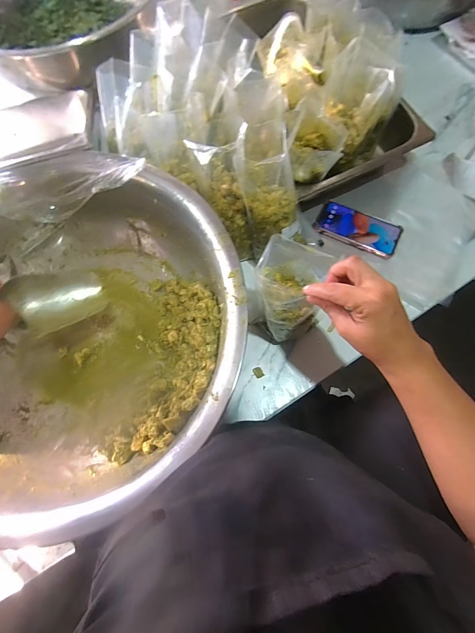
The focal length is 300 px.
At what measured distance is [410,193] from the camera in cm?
64.3

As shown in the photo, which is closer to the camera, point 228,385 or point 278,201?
point 228,385

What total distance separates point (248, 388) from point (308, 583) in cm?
37.8

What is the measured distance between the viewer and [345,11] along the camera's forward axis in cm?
53.5

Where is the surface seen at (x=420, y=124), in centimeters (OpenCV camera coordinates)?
(36.3, -38.2, 61.1)

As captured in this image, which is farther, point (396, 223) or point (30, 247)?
point (396, 223)

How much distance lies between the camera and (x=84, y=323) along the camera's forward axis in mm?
568

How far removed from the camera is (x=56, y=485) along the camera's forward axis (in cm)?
42.4

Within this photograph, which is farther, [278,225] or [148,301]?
[148,301]

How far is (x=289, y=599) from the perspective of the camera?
159mm

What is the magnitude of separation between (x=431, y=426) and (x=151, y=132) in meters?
0.540

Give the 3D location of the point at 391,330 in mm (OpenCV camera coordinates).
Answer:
(151, 14, 300)

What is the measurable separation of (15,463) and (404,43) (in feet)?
4.251

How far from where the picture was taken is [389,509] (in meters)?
0.213

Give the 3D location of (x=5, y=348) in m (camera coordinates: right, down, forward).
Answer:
(-0.450, 0.061, 0.562)

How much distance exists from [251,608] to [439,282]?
0.619 m

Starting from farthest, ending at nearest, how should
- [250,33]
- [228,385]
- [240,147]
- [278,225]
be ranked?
1. [250,33]
2. [278,225]
3. [240,147]
4. [228,385]

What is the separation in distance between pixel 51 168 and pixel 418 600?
66.1 centimetres

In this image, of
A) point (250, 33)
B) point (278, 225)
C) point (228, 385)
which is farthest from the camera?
point (250, 33)

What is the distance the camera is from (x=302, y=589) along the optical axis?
6.42 inches

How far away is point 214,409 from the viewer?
367 mm

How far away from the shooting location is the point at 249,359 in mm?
557

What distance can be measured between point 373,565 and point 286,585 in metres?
0.051
